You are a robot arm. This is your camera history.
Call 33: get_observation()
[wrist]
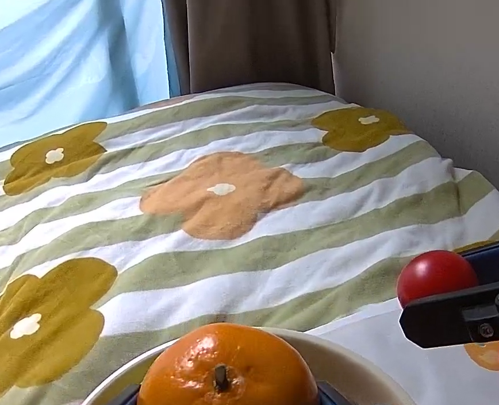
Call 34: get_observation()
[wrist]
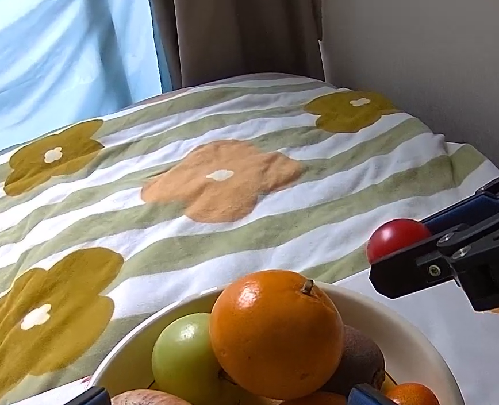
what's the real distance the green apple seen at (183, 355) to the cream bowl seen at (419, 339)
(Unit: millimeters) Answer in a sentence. distance from the green apple seen at (183, 355) to the cream bowl seen at (419, 339) is roughly 127 mm
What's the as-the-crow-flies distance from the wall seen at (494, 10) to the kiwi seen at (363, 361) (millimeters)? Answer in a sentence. Taking depth into account, the wall seen at (494, 10) and the kiwi seen at (363, 361) are 918 mm apart.
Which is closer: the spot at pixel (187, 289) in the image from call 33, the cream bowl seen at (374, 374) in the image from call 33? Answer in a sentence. Between the cream bowl seen at (374, 374) in the image from call 33 and the spot at pixel (187, 289) in the image from call 33, the nearer to the camera turns out to be the cream bowl seen at (374, 374) in the image from call 33.
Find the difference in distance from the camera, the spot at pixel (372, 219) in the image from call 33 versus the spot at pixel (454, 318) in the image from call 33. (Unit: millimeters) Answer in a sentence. Along the optical axis, the spot at pixel (372, 219) in the image from call 33 is offset behind the spot at pixel (454, 318) in the image from call 33 by 567 mm.
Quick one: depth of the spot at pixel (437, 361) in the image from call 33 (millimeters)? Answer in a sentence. The picture puts the spot at pixel (437, 361) in the image from call 33 at a depth of 255 mm.
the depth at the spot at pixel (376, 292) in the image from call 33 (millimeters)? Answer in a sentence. The spot at pixel (376, 292) in the image from call 33 lies at roughly 543 mm from the camera.
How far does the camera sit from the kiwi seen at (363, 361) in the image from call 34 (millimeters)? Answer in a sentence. By my estimate, the kiwi seen at (363, 361) in the image from call 34 is 200 mm from the camera.
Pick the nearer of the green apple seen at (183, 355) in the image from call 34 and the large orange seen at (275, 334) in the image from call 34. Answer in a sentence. Of the two, the green apple seen at (183, 355) in the image from call 34 and the large orange seen at (275, 334) in the image from call 34, the one nearest the camera is the large orange.
